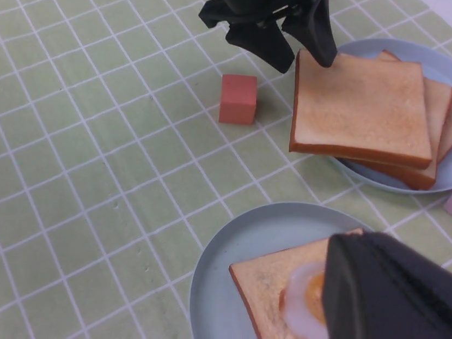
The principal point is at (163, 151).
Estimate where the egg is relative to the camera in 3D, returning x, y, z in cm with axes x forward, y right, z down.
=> (38.6, 10.6, 11.8)
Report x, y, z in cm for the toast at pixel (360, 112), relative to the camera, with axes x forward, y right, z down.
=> (45.5, 18.0, -3.6)
